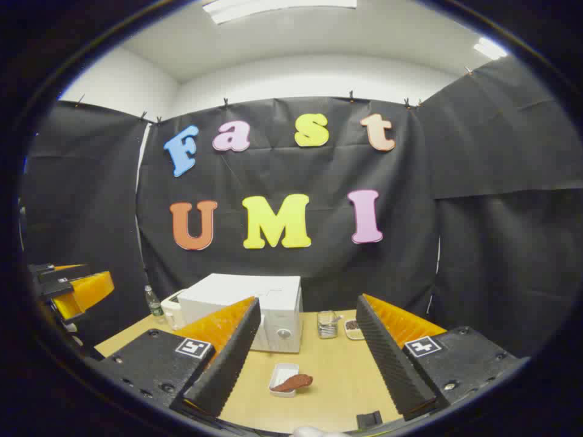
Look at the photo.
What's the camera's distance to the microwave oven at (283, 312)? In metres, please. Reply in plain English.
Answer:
Around 0.509 m.
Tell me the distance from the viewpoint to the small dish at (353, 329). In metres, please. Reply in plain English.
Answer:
Roughly 0.652 m from the viewpoint.
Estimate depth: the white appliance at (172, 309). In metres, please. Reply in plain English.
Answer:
Estimated at 0.562 m.
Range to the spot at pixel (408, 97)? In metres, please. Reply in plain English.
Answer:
The camera is 0.910 m from the spot at pixel (408, 97).
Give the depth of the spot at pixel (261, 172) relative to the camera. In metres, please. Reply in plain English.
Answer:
It's about 1.031 m away.
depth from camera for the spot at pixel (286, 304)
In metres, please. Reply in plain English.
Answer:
The spot at pixel (286, 304) sits about 0.538 m away.
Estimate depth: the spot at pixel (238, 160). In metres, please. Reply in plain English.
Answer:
1.035 m.
